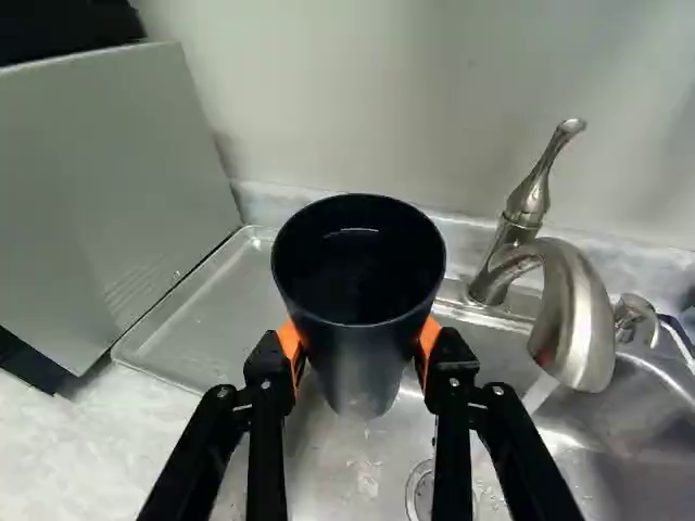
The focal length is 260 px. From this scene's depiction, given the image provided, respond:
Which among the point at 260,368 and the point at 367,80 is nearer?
the point at 260,368

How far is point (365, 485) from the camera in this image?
421 mm

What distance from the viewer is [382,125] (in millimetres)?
401

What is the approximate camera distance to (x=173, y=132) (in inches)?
13.93

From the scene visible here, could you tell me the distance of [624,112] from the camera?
1.018 feet

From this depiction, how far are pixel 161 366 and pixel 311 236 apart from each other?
35.0 centimetres

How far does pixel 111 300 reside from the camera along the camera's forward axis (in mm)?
322

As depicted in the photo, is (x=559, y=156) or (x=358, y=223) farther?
(x=559, y=156)

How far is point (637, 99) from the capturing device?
298mm

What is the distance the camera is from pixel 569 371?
166mm

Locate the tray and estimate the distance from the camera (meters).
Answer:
(179, 347), 0.365 meters

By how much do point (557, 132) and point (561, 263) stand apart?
144mm

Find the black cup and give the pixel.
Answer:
(358, 309)

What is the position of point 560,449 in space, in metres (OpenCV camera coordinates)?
(0.350, 0.309, 0.440)

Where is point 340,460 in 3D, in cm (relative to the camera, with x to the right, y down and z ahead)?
(-2.9, 32.3, 44.1)

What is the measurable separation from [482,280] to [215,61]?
1.779ft

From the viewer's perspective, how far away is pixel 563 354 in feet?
0.555

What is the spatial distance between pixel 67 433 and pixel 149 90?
414 millimetres

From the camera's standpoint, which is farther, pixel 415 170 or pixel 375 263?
pixel 415 170
